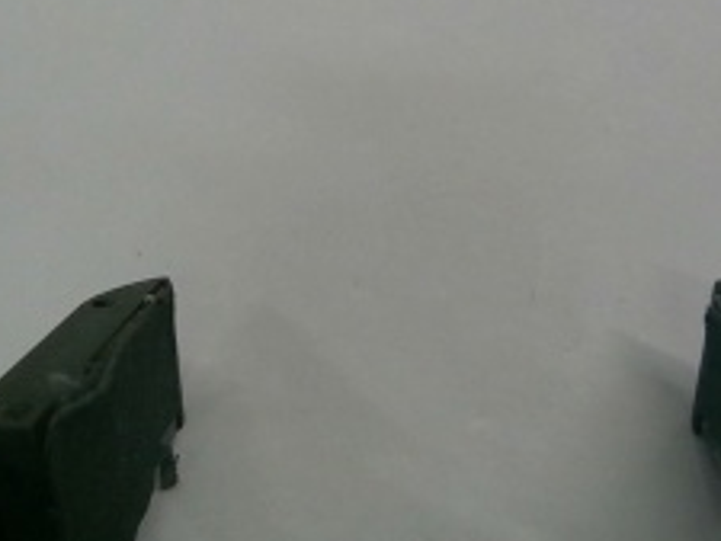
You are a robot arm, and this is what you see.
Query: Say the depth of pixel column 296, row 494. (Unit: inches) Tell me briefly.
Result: 4.0 inches.
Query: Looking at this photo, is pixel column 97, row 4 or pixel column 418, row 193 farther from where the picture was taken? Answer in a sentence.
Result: That would be pixel column 97, row 4.
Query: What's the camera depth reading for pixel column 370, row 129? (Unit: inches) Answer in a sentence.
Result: Its depth is about 5.3 inches.
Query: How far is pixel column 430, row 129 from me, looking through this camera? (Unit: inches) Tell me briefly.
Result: 5.3 inches, roughly.
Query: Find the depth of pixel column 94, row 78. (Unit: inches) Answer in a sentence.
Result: The camera is 5.6 inches from pixel column 94, row 78.
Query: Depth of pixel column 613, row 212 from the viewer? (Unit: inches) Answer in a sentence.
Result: The camera is 4.9 inches from pixel column 613, row 212.
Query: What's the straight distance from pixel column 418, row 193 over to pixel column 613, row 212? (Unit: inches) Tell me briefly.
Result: Approximately 1.4 inches.
